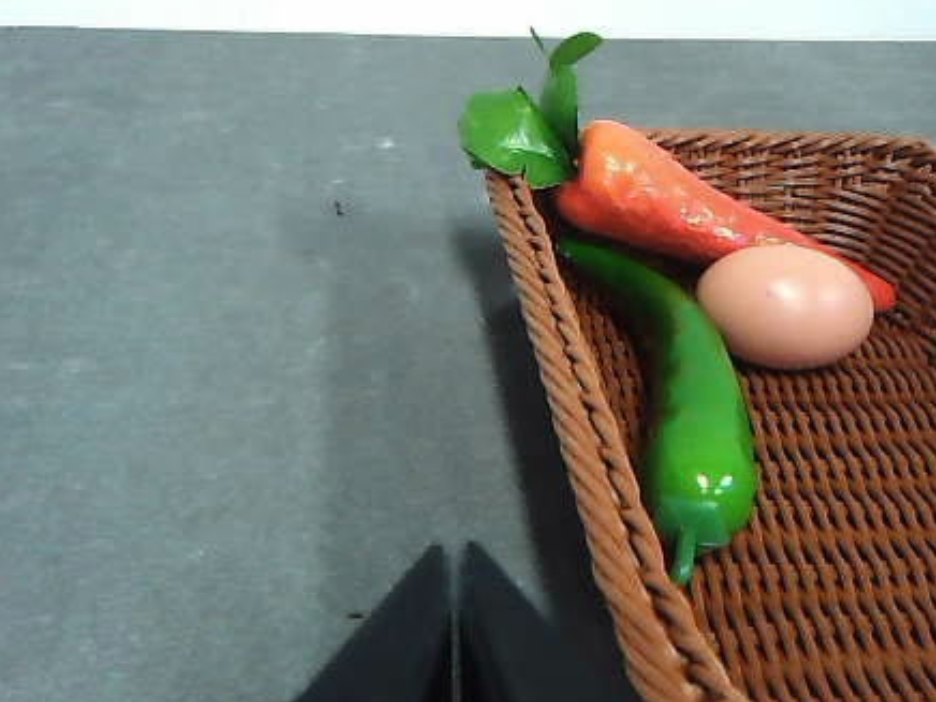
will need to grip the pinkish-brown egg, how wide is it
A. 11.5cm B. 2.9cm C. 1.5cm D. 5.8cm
D.
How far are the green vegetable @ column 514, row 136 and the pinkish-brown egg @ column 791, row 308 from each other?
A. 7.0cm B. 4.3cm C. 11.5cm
C.
